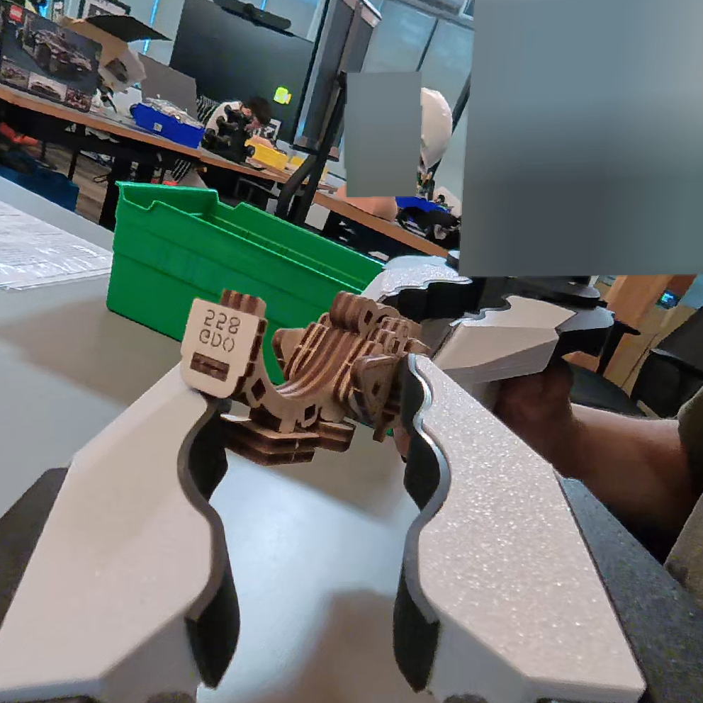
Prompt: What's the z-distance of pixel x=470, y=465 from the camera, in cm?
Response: 9.4 centimetres.

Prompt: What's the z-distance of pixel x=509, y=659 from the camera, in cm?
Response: 6.3 centimetres.

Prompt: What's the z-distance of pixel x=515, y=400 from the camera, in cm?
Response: 27.5 centimetres.

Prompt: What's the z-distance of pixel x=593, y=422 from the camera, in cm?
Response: 37.0 centimetres.

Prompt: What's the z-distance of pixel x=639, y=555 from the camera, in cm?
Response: 7.8 centimetres.

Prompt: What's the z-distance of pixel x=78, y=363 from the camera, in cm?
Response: 37.2 centimetres.

